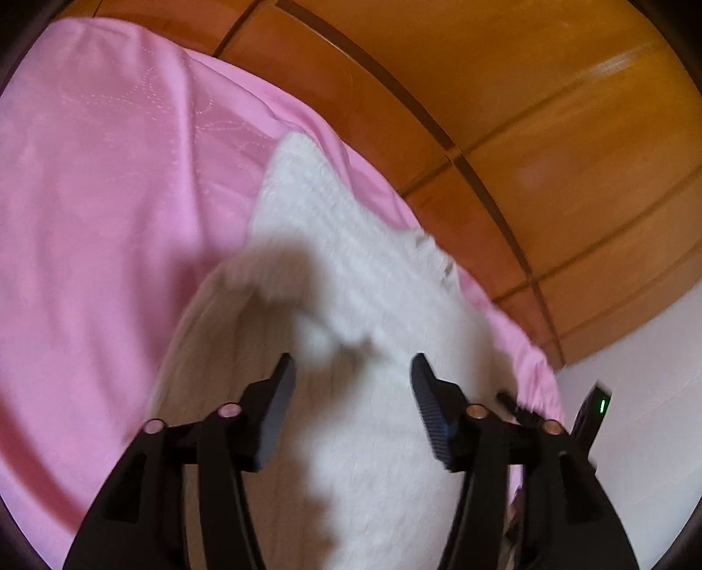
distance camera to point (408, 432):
202 millimetres
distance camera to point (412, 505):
166 millimetres
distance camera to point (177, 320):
120 millimetres
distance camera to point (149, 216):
123 millimetres
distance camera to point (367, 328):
217 millimetres
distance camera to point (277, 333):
162 millimetres
